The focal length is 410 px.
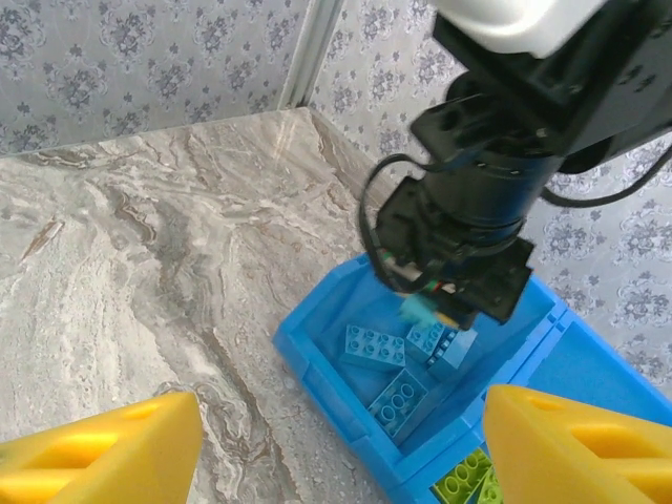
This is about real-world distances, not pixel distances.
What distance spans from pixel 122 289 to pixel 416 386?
28.7cm

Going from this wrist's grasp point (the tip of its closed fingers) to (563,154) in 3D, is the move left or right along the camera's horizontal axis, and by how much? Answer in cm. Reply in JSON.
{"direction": "right", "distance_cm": 7.9}

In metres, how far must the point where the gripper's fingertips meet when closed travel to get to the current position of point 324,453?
0.282

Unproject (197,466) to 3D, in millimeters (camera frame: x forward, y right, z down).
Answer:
(303, -104, 159)

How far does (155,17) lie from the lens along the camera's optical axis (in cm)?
47.7

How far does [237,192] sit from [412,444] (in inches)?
13.47

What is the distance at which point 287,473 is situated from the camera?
0.322 m

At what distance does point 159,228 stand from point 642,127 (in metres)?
0.406

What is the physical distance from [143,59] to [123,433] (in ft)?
1.802

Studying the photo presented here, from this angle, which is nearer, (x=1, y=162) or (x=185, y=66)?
(x=1, y=162)

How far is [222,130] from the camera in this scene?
1.875 ft

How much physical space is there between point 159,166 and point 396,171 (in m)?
0.355

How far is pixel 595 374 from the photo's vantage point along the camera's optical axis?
396mm

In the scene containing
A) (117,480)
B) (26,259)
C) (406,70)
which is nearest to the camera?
(117,480)

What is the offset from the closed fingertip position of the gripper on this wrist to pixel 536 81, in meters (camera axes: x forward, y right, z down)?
(0.043, 0.066, -0.093)

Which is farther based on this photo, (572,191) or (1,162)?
(572,191)

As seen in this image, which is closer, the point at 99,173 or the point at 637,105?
the point at 637,105

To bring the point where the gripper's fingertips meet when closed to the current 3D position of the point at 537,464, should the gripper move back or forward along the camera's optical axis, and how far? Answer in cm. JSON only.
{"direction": "back", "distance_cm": 2.2}

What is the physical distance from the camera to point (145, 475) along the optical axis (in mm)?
69

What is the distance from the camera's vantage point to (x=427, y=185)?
207 millimetres

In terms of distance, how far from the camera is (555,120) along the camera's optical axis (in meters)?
0.139

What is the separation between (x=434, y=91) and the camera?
1.891 feet

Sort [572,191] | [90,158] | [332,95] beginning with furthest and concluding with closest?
[332,95] → [572,191] → [90,158]

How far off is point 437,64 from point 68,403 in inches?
22.14

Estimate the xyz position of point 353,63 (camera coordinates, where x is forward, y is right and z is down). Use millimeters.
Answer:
(647, 25, -300)

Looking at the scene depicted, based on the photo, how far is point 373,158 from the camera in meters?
0.680

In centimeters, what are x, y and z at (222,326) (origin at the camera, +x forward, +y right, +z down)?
(38.3, -10.8, 6.9)
